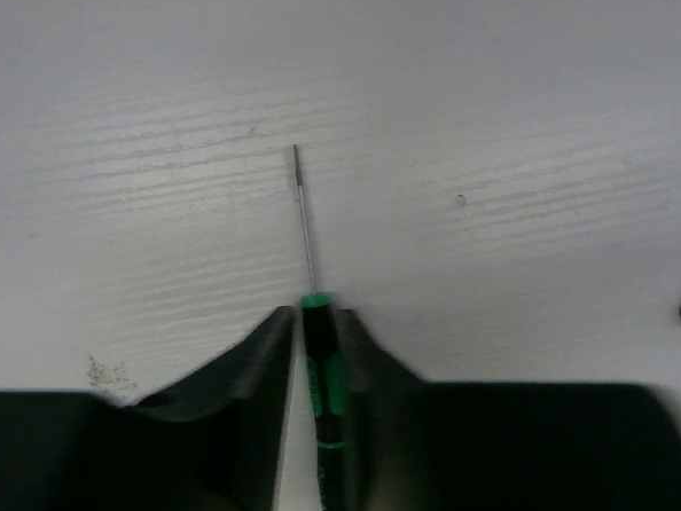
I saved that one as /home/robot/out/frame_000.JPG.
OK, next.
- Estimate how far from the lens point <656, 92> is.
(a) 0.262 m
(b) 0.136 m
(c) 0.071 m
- b
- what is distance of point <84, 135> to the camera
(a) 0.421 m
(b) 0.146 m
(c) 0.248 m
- b
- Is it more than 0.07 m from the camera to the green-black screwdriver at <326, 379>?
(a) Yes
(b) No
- a
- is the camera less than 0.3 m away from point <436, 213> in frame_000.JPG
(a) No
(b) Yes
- b
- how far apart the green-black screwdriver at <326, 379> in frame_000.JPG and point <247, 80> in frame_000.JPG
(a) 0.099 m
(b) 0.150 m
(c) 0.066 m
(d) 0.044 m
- a
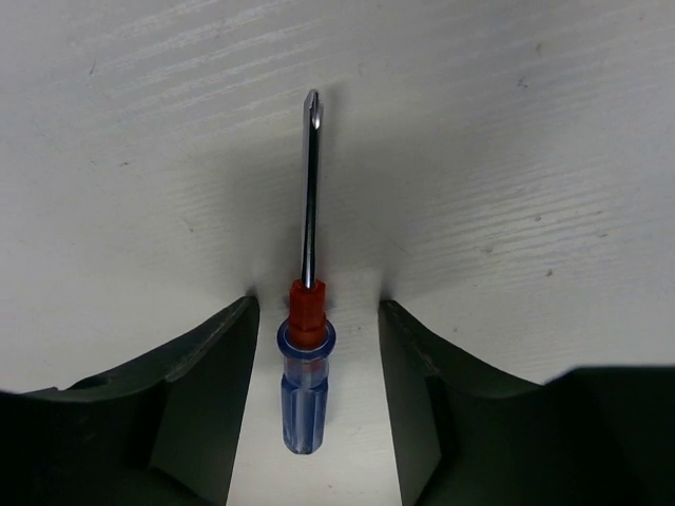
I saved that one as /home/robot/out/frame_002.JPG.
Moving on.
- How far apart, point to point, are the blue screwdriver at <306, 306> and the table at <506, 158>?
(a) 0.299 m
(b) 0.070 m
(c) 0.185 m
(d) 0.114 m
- b
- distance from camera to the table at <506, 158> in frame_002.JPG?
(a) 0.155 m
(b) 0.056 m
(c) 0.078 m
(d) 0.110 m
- d
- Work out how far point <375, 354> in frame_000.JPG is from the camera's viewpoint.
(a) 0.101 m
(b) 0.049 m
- a
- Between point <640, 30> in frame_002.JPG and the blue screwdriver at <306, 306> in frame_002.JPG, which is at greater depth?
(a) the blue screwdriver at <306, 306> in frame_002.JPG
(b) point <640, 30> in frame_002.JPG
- a
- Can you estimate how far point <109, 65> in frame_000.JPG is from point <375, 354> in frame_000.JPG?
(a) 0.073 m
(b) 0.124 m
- b
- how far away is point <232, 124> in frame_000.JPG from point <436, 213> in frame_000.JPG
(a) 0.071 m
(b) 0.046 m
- a
